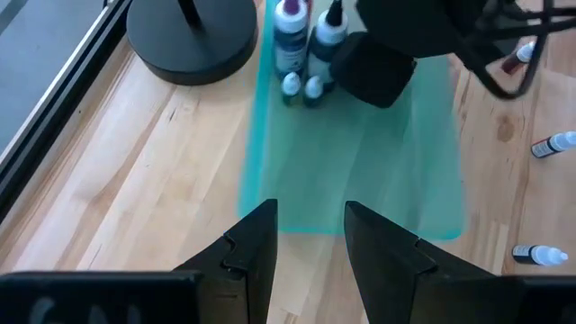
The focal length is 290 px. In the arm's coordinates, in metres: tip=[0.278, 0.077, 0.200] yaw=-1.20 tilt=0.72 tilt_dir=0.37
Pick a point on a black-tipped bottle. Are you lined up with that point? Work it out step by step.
Black-tipped bottle: pixel (330, 28)
Spot straight below the gripper: (300, 254)
Error right in the image ≈ 0.025 m
Error up in the image ≈ 0.186 m
Image right, in the arm's axes = (cos(yaw), sin(yaw)) = (cos(-1.20), sin(-1.20)) = (0.362, -0.932)
Image up, in the arm's axes = (-sin(yaw), cos(yaw)) = (0.932, 0.362)
Move = error right · image right + error up · image up = 0.025 · (0.362, -0.932) + 0.186 · (0.932, 0.362) = (0.182, 0.044) m
Target = tip + move = (0.278, 0.077) + (0.182, 0.044) = (0.460, 0.121) m
Distance to move = √(0.182² + 0.044²) = 0.187 m
Lined up (within 0.02 m)? 0.187 ≥ 0.02, so no
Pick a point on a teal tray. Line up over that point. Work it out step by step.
Teal tray: pixel (340, 152)
Spot straight below the gripper: (300, 254)
Error right in the image ≈ 0.045 m
Error up in the image ≈ 0.108 m
Image right, in the arm's axes = (cos(yaw), sin(yaw)) = (cos(-1.20), sin(-1.20)) = (0.362, -0.932)
Image up, in the arm's axes = (-sin(yaw), cos(yaw)) = (0.932, 0.362)
Move = error right · image right + error up · image up = 0.045 · (0.362, -0.932) + 0.108 · (0.932, 0.362) = (0.117, -0.003) m
Target = tip + move = (0.278, 0.077) + (0.117, -0.003) = (0.395, 0.074) m
Distance to move = √(0.117² + (-0.003)²) = 0.117 m
Lined up to begin with (within 0.02 m)? 0.117 ≥ 0.02, so no
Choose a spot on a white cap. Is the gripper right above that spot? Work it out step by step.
White cap: pixel (315, 86)
Spot straight below the gripper: (300, 254)
Error right in the image ≈ 0.015 m
Error up in the image ≈ 0.167 m
Image right, in the arm's axes = (cos(yaw), sin(yaw)) = (cos(-1.20), sin(-1.20)) = (0.362, -0.932)
Image up, in the arm's axes = (-sin(yaw), cos(yaw)) = (0.932, 0.362)
Move = error right · image right + error up · image up = 0.015 · (0.362, -0.932) + 0.167 · (0.932, 0.362) = (0.161, 0.046) m
Target = tip + move = (0.278, 0.077) + (0.161, 0.046) = (0.439, 0.123) m
Distance to move = √(0.161² + 0.046²) = 0.167 m
Lined up (within 0.02 m)? 0.167 ≥ 0.02, so no
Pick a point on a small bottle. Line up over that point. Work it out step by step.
Small bottle: pixel (561, 142)
Spot straight below the gripper: (300, 254)
Error right in the image ≈ 0.265 m
Error up in the image ≈ 0.106 m
Image right, in the arm's axes = (cos(yaw), sin(yaw)) = (cos(-1.20), sin(-1.20)) = (0.362, -0.932)
Image up, in the arm's axes = (-sin(yaw), cos(yaw)) = (0.932, 0.362)
Move = error right · image right + error up · image up = 0.265 · (0.362, -0.932) + 0.106 · (0.932, 0.362) = (0.195, -0.209) m
Target = tip + move = (0.278, 0.077) + (0.195, -0.209) = (0.473, -0.132) m
Distance to move = √(0.195² + (-0.209)²) = 0.286 m
Lined up to begin with (within 0.02 m)? 0.286 ≥ 0.02, so no
